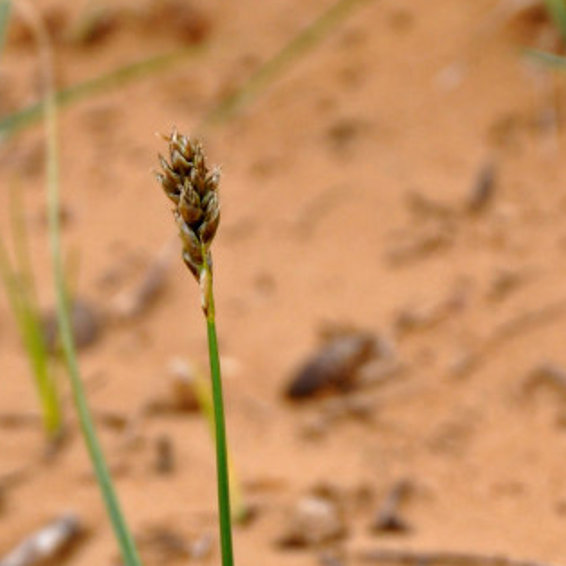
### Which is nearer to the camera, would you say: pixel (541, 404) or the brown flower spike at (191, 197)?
Of the brown flower spike at (191, 197) and pixel (541, 404), the one nearer the lens is the brown flower spike at (191, 197).

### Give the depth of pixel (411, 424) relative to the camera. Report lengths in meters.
Pixel (411, 424) appears at a camera distance of 0.512m.

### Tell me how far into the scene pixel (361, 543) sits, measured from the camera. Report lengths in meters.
Pixel (361, 543) sits 0.475m from the camera.

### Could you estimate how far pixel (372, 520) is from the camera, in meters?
The distance from the camera to pixel (372, 520) is 0.484m.

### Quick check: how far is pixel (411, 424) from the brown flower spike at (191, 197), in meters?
Between pixel (411, 424) and the brown flower spike at (191, 197), the distance is 0.265m.

